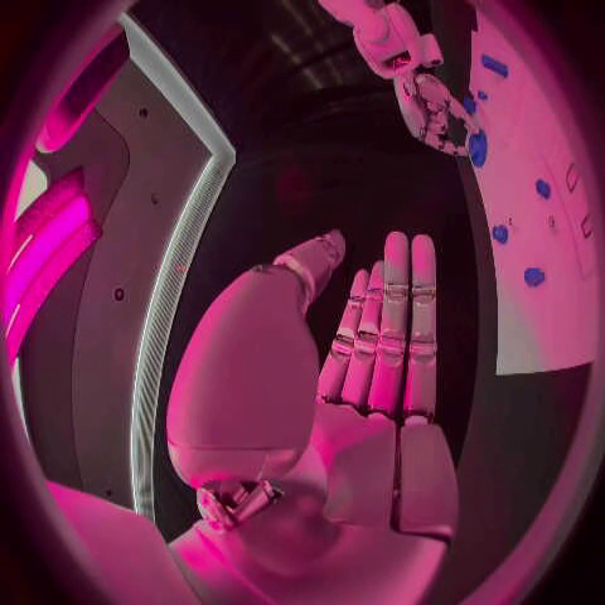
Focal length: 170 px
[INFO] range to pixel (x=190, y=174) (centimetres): 120.8
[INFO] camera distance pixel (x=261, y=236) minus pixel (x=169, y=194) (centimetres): -18.6
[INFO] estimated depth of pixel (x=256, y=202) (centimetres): 100.2
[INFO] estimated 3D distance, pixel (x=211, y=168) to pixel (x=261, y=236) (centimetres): 105.8
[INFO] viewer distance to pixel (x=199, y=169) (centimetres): 126.7
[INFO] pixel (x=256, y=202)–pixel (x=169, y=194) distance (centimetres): 88.7
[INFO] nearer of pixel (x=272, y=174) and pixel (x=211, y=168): pixel (x=272, y=174)
